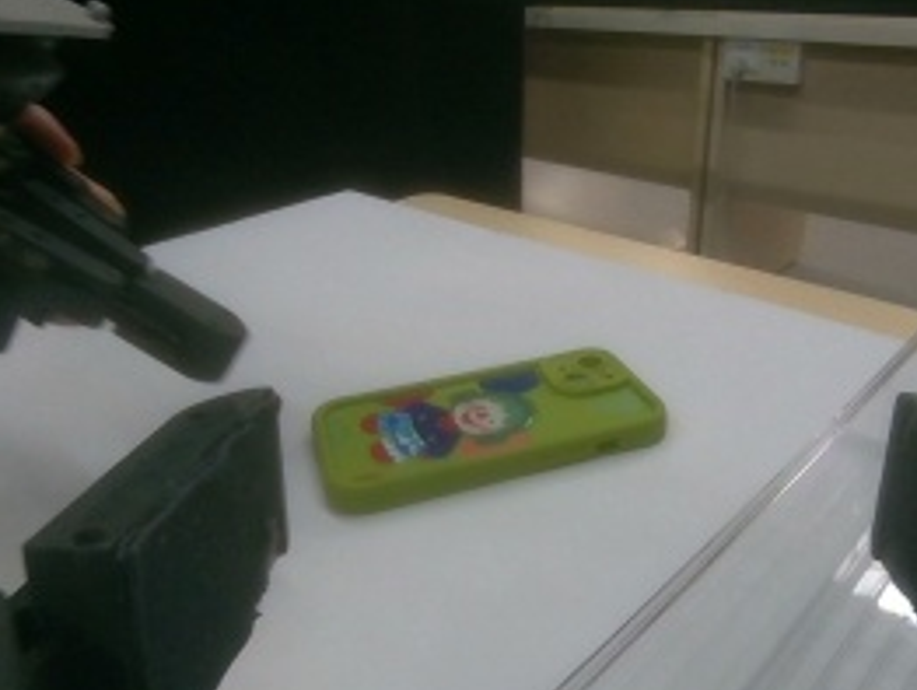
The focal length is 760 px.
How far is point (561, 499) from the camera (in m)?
0.308
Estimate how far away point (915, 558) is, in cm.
9.4
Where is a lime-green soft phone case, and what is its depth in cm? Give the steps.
Location: (421, 439)
Edges: (318, 464), (645, 386)
Size in pixels = sqrt((645 - 318)^2 + (464 - 386)^2) = 336 px
True size ≈ 15.2 cm
Depth = focal length * true size / size in pixels = 760 * 15.2 / 336 = 34.4 cm
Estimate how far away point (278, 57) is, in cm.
129.2
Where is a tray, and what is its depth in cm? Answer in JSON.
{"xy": [771, 684], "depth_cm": 22.5}
